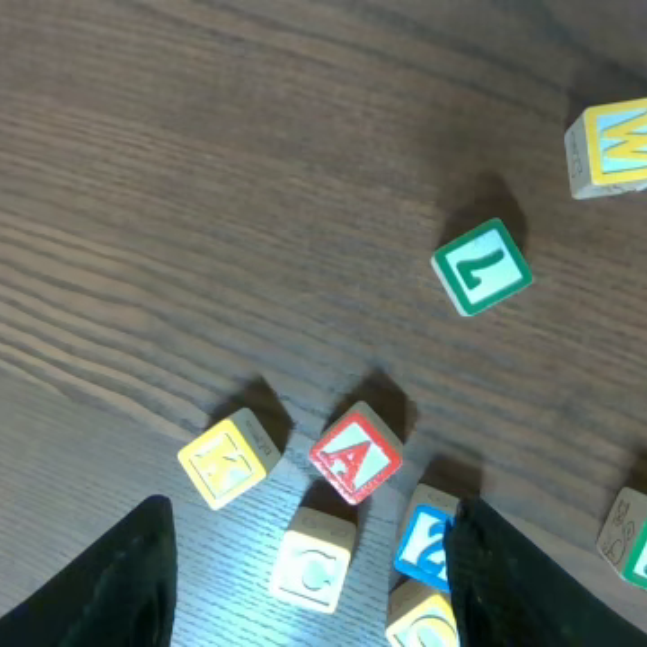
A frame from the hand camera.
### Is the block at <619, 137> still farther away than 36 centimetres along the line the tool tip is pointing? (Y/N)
N

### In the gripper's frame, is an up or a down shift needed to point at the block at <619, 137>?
up

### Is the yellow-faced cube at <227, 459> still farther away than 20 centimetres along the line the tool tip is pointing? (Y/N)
N

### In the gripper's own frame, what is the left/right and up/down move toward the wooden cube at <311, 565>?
right 0.3 centimetres / down 12.6 centimetres

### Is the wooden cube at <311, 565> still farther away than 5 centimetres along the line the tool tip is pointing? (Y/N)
Y

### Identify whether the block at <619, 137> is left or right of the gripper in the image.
right

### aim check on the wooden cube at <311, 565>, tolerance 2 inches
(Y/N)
N

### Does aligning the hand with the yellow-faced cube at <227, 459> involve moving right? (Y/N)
N

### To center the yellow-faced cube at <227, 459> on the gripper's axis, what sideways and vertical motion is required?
left 3.3 centimetres / down 9.0 centimetres

